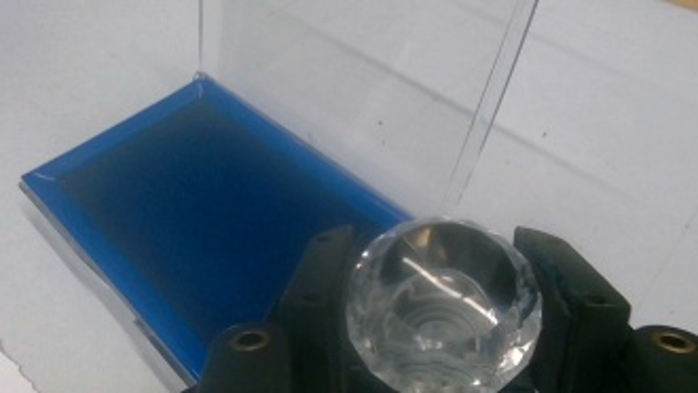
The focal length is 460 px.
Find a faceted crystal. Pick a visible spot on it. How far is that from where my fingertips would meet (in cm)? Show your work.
Where the fingertips would meet: at (432, 288), depth ≈ 11.2 cm
Faceted crystal: at (443, 305), depth ≈ 8.3 cm
Forward = object depth - fingertip depth = 8.3 - 11.2 = -2.9 cm
Right of the fingertips ≈ 0.0 cm
Down from the fingertips ≈ 0.1 cm
Distance = sqrt(forward^2 + right^2 + down^2) = sqrt((-2.9)^2 + 0.0^2 + 0.1^2) = 2.9 cm
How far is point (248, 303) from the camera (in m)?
0.14
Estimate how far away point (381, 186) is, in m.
0.19
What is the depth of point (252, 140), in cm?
18.3
